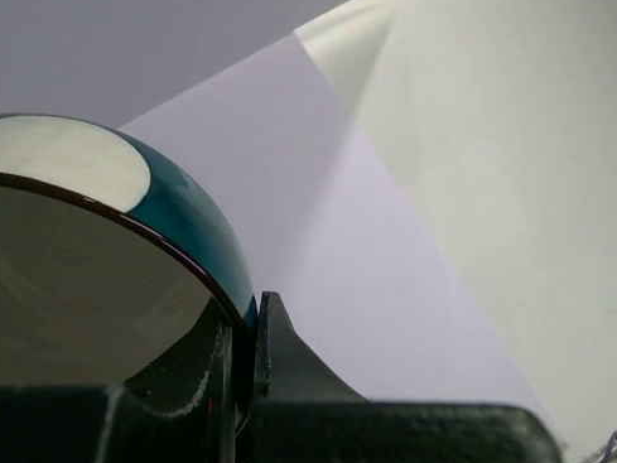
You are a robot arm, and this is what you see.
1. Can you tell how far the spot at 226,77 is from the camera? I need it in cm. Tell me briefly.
It's about 104.2 cm away.
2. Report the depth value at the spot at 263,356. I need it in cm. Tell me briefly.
9.2 cm or so.
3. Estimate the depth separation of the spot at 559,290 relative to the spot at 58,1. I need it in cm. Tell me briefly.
The spot at 559,290 sits 46.6 cm further back.
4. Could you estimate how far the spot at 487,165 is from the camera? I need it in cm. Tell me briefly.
Close to 114.7 cm.
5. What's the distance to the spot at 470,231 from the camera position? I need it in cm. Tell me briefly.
109.6 cm or so.
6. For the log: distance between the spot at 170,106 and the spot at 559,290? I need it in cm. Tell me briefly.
Estimated: 91.5 cm.
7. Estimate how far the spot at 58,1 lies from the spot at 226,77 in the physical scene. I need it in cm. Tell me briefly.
Straight line: 44.0 cm.
